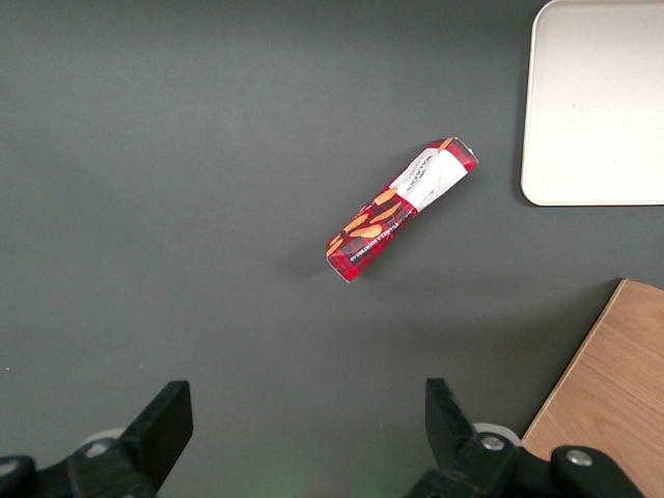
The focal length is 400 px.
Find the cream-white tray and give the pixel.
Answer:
(596, 105)

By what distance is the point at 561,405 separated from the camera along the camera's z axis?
23.20 inches

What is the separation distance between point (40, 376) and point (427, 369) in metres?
0.611

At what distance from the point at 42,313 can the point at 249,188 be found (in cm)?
37.9

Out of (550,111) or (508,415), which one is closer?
(550,111)

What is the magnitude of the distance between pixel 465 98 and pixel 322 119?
0.648ft

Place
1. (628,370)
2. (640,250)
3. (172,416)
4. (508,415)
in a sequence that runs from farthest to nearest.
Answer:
(508,415) > (640,250) > (628,370) > (172,416)

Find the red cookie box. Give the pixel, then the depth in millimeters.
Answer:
(399, 209), 480 millimeters

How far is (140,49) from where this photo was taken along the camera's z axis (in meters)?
0.539

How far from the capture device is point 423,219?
580mm

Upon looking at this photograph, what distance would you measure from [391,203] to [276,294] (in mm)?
222

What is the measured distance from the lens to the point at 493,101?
546 mm

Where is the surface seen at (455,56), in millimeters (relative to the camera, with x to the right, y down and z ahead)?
(162, -265, 536)

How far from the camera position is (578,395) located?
0.569m

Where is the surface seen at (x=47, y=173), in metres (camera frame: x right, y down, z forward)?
(-0.412, -0.116, 0.572)

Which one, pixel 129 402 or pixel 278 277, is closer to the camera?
pixel 278 277

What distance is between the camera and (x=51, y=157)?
0.568m

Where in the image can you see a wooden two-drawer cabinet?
(611, 394)

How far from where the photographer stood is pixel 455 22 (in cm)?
52.8

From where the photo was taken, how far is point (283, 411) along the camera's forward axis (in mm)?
643
